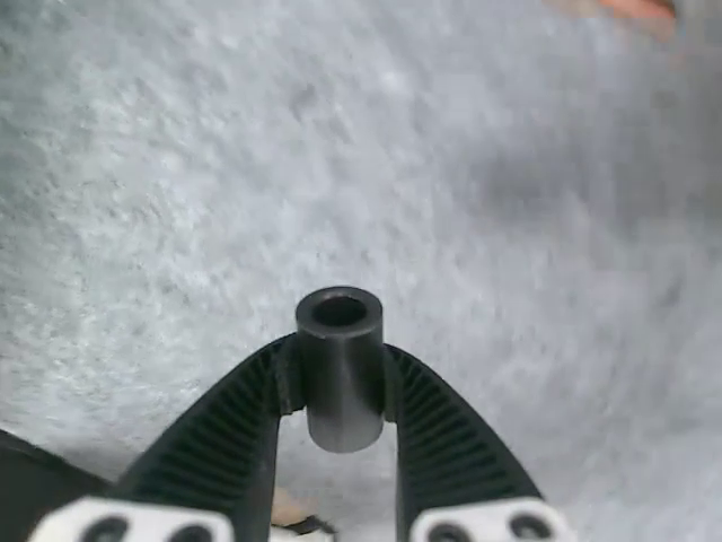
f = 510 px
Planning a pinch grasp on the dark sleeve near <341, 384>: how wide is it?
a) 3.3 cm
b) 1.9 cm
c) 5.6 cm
b) 1.9 cm
